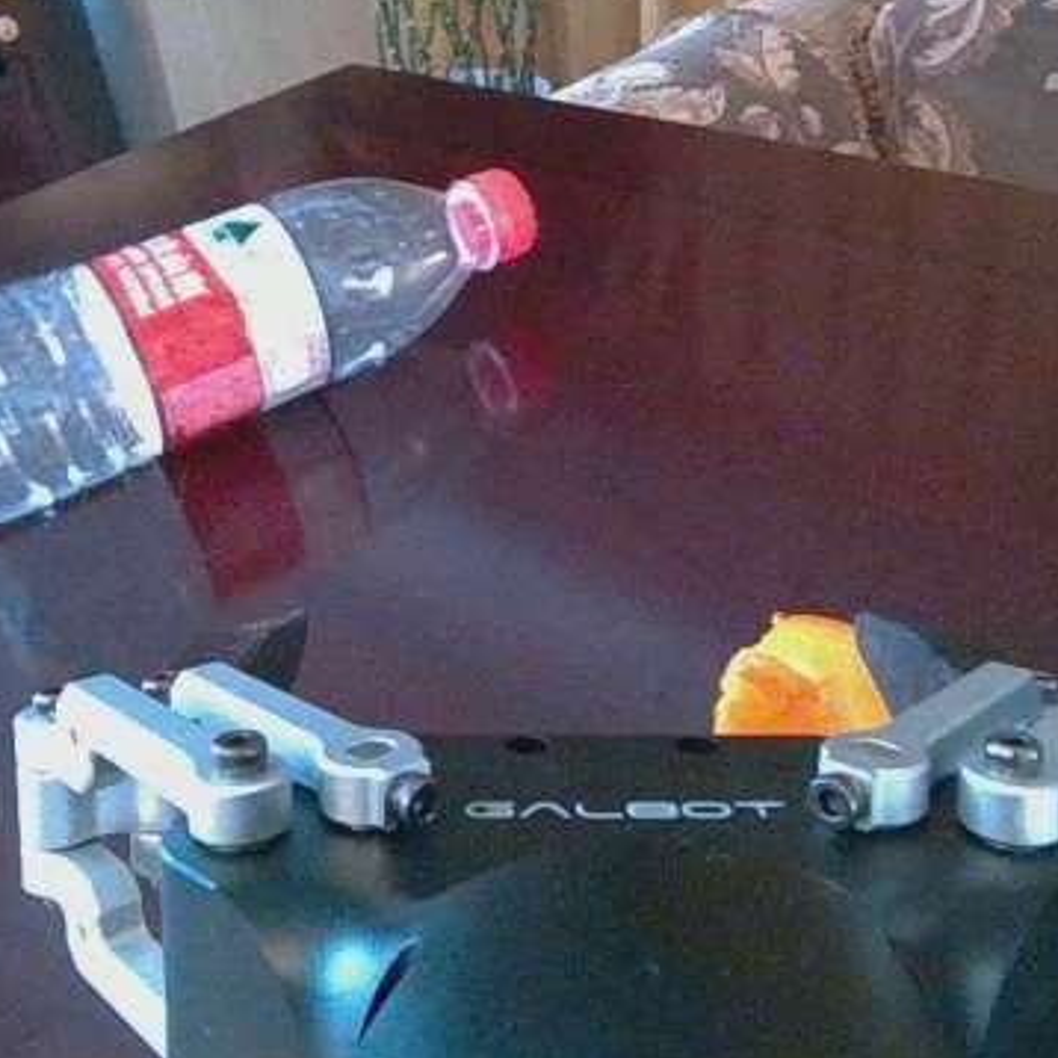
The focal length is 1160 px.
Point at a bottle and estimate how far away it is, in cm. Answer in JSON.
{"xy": [39, 388], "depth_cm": 31.4}
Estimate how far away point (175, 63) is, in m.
2.551
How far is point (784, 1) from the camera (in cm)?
152.5
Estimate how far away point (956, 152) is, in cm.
135.1
